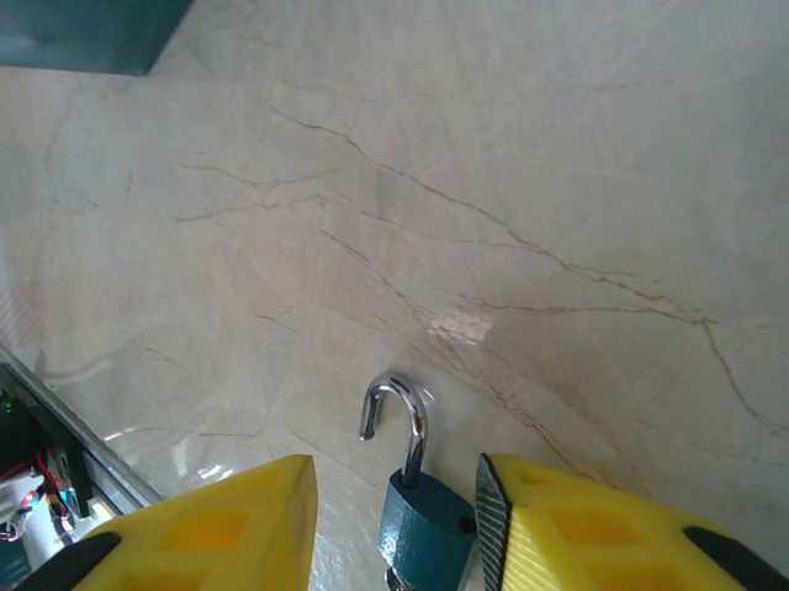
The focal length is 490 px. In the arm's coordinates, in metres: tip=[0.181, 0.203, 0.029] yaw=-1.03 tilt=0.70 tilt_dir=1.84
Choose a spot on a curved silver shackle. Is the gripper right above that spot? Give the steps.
Curved silver shackle: pixel (396, 384)
Where the gripper would land: (458, 429)
Error right in the image ≈ -0.017 m
Error up in the image ≈ 0.007 m
Image right, in the arm's axes = (cos(yaw), sin(yaw)) = (cos(-1.03), sin(-1.03)) = (0.515, -0.857)
Image up, in the arm's axes = (-sin(yaw), cos(yaw)) = (0.857, 0.515)
Move = error right * image right + error up * image up = -0.017 * (0.515, -0.857) + 0.007 * (0.857, 0.515) = (-0.003, 0.018) m
Target = tip + move = (0.181, 0.203) + (-0.003, 0.018) = (0.178, 0.221) m
Length of the move = sqrt((-0.003)^2 + 0.018^2) = 0.018 m
Lined up (within 0.02 m)? 0.018 < 0.02, so yes
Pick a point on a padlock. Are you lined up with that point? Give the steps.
Padlock: pixel (428, 528)
Where the gripper would land: (458, 429)
Error right in the image ≈ -0.001 m
Error up in the image ≈ -0.021 m
Image right, in the arm's axes = (cos(yaw), sin(yaw)) = (cos(-1.03), sin(-1.03)) = (0.515, -0.857)
Image up, in the arm's axes = (-sin(yaw), cos(yaw)) = (0.857, 0.515)
Move = error right * image right + error up * image up = -0.001 * (0.515, -0.857) + (-0.021) * (0.857, 0.515) = (-0.019, -0.010) m
Target = tip + move = (0.181, 0.203) + (-0.019, -0.010) = (0.162, 0.193) m
Length of the move = sqrt((-0.019)^2 + (-0.010)^2) = 0.021 m
Lined up (within 0.02 m)? 0.021 >= 0.02, so no
